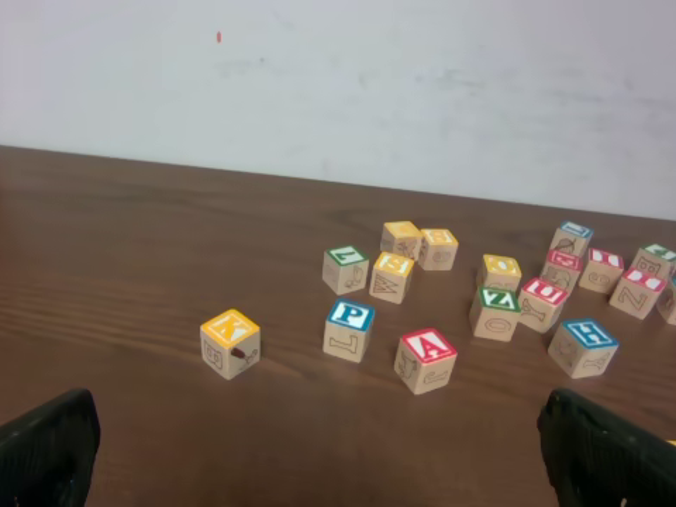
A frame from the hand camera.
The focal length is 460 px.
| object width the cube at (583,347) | 4.2 centimeters |
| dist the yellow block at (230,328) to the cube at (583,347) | 24.9 centimeters |
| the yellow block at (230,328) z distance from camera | 31.2 centimeters |
